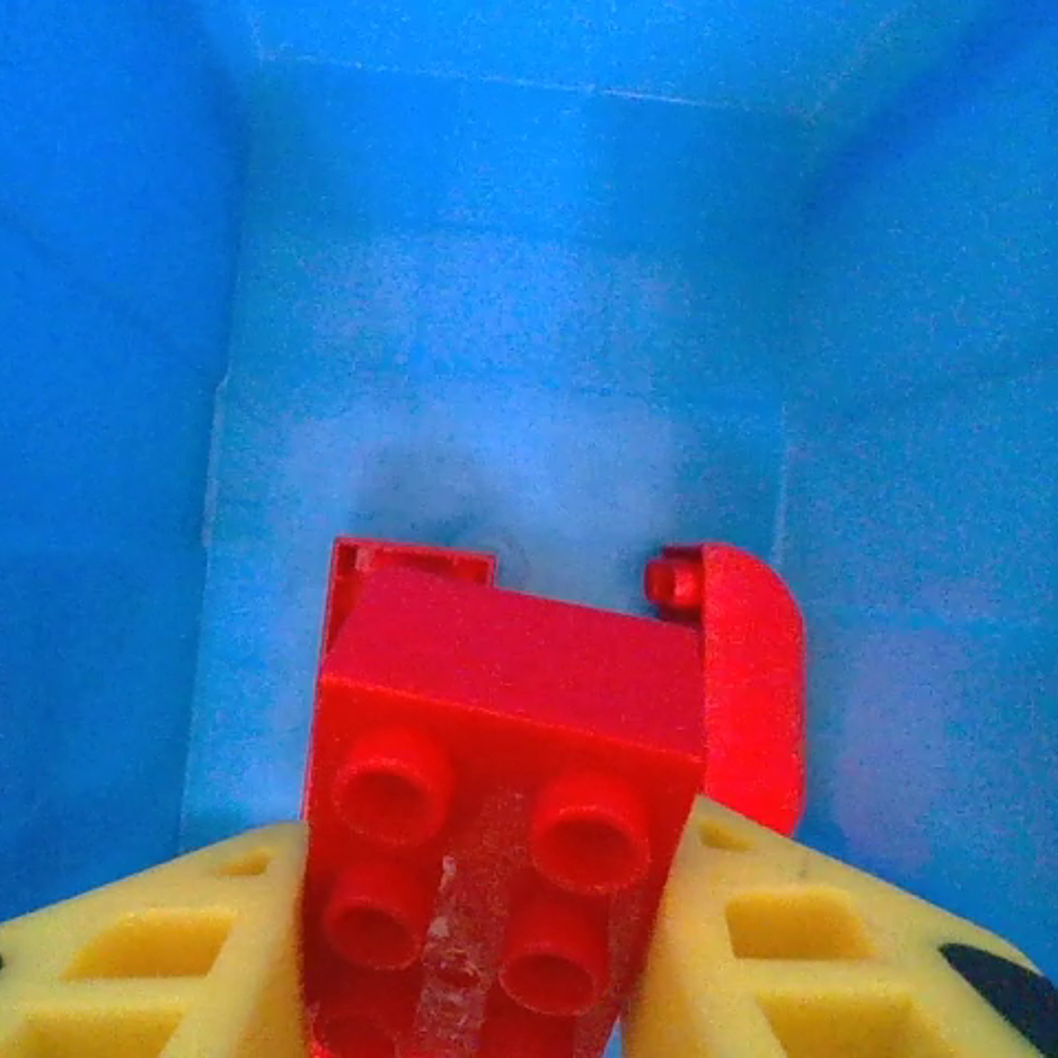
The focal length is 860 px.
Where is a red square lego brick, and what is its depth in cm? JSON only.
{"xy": [505, 765], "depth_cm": 6.7}
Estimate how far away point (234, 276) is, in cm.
18.9
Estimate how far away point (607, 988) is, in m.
0.075
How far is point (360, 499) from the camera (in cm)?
18.9
